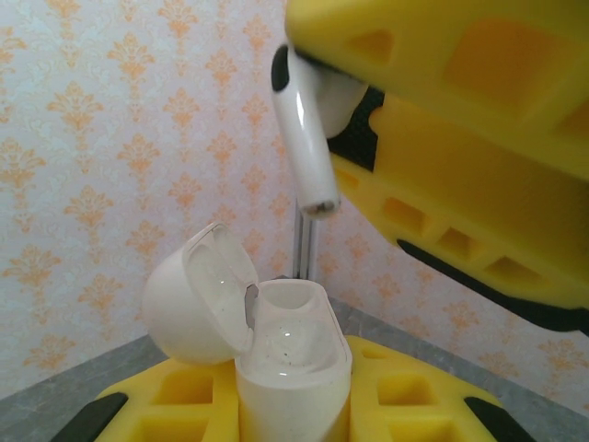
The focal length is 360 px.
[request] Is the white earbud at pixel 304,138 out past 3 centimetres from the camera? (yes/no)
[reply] yes
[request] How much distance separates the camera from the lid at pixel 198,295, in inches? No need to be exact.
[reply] Around 2 inches.
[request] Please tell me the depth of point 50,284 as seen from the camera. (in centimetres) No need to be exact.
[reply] Estimated at 45 centimetres.
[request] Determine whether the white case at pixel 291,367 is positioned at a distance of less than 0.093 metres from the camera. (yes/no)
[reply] yes
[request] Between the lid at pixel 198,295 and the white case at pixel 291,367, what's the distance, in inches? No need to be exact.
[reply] ~1 inch
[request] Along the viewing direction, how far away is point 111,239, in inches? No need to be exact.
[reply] Around 20 inches.
